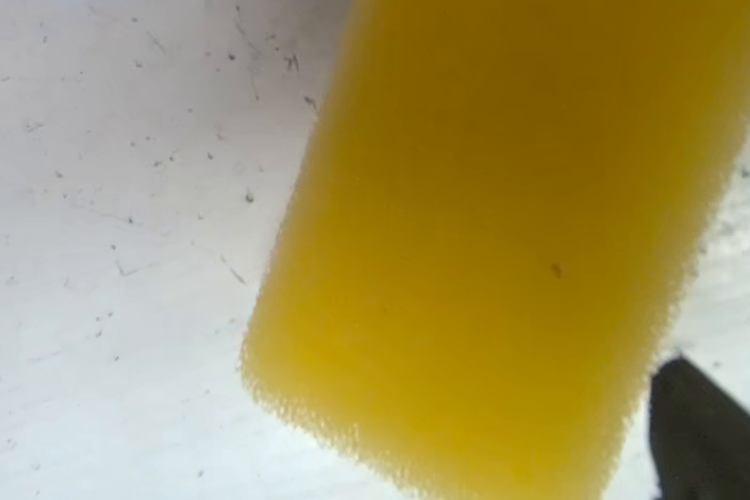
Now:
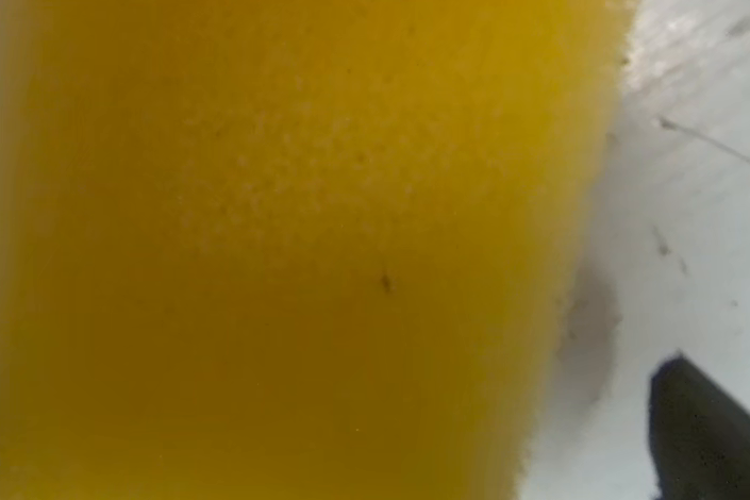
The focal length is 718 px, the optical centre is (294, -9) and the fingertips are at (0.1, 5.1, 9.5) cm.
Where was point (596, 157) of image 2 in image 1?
[705, 228]
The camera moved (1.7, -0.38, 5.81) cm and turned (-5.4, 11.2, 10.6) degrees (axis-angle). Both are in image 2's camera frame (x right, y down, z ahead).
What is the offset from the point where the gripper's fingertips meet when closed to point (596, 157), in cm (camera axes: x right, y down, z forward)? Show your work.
Match in image 1: (705, 228)
Lens distortion: small, but non-square pixels can throw off triangulation
Estimated depth ≈ 10.2 cm
Right of the camera ≈ 4.3 cm
Down from the camera ≈ 2.2 cm
Offset = (right, down, depth) − fingertips = (4.3, 2.2, 10.2) − (0.1, 5.1, 9.5) = (4.2, -2.9, 0.7) cm
Is that point where the fingertips would close? no
